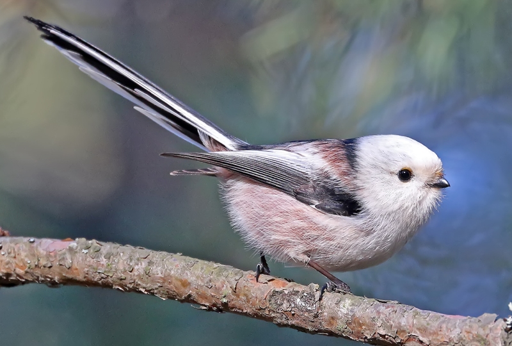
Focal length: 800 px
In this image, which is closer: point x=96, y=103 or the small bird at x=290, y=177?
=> small bird at x=290, y=177
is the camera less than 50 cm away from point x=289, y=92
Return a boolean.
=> True
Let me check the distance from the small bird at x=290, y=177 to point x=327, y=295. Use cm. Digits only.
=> 5.4
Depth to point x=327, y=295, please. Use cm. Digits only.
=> 21.2
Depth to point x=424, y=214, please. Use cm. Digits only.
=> 24.2
